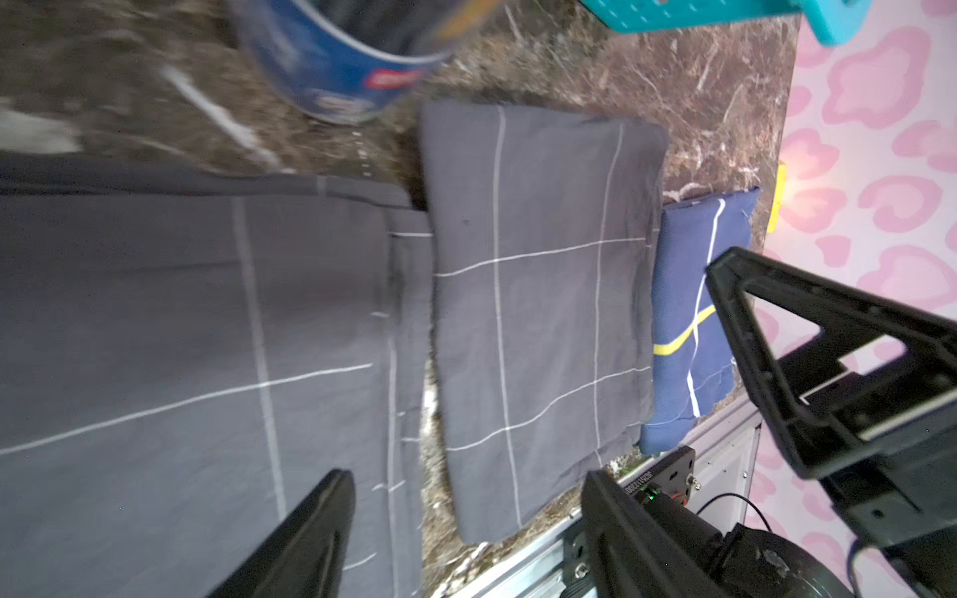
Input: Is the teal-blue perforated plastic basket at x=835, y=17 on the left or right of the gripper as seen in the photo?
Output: right
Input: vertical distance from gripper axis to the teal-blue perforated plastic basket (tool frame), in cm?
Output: 12.5 centimetres up
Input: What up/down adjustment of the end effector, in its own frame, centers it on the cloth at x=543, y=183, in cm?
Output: 5.5 centimetres up
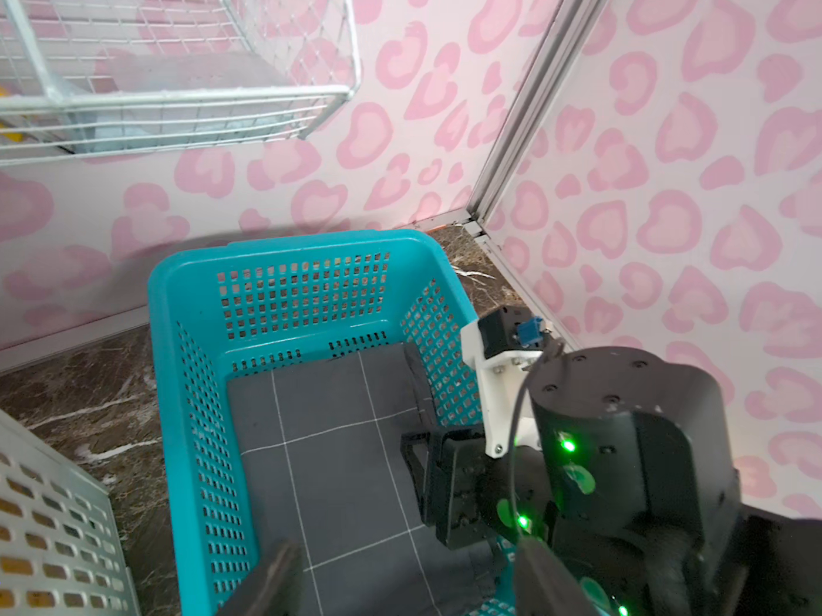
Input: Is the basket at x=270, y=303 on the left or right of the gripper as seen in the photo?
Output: left
